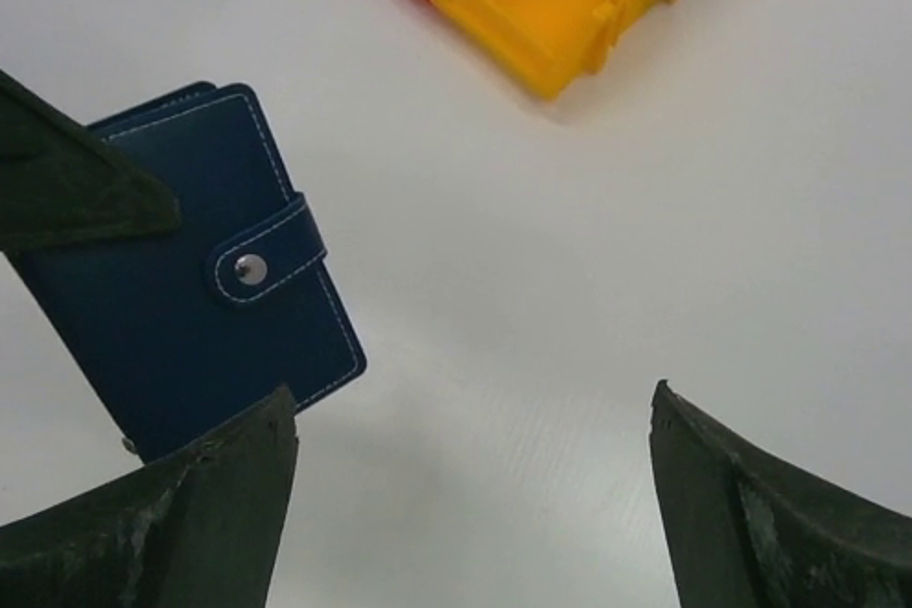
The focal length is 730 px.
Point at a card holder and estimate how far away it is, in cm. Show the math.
Position in the image: (187, 323)
Endpoints: (60, 334), (310, 212)
Size in the image = √((310 − 60)² + (334 − 212)²) = 278 px
Real size ≈ 7.9 cm
Depth = focal length × real size ÷ size in the image = 730 × 7.9 ÷ 278 = 20.7 cm
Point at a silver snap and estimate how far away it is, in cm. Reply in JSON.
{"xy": [247, 268], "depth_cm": 21.9}
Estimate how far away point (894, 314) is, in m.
0.485
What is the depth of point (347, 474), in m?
0.448
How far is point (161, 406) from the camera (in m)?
0.214
